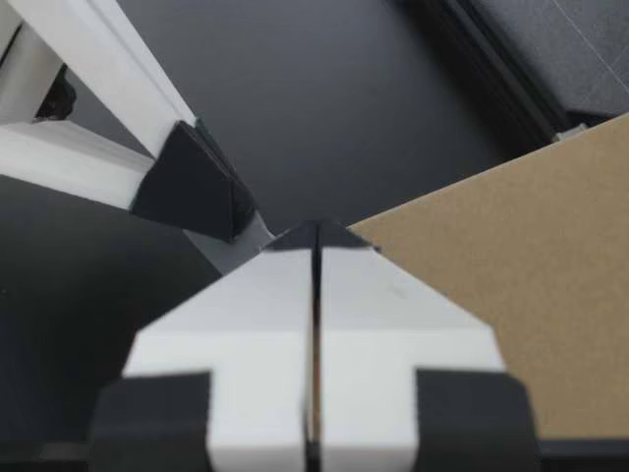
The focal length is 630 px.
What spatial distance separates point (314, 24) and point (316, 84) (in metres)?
0.043

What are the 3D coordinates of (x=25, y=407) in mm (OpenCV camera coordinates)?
(-115, 65, 251)

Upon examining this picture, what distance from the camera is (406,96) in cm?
34.6

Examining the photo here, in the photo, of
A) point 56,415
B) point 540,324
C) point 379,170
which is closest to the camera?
point 540,324

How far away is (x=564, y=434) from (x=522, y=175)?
0.065 meters

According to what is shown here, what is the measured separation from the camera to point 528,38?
1.099 ft

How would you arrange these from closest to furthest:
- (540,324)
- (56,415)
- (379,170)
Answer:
(540,324) < (56,415) < (379,170)

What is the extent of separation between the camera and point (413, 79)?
351 millimetres

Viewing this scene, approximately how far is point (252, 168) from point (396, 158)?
0.076m

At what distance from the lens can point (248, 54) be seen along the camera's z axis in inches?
13.54

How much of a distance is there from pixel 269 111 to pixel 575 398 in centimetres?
22.8

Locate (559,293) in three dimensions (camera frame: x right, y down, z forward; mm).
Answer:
(61, 12, 154)

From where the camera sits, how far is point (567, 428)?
0.482ft

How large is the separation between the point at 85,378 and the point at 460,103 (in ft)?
0.781

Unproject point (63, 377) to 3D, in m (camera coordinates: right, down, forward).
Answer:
(-0.103, 0.055, 0.259)

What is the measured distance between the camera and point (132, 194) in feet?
0.468

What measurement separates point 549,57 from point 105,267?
24.8 cm

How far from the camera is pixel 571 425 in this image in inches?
5.78

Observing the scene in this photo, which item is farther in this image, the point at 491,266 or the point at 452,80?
the point at 452,80

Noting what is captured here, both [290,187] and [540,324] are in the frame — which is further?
[290,187]

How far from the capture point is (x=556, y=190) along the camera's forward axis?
6.36 inches

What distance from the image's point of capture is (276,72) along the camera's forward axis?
0.341 m

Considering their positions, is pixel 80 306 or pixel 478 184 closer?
pixel 478 184
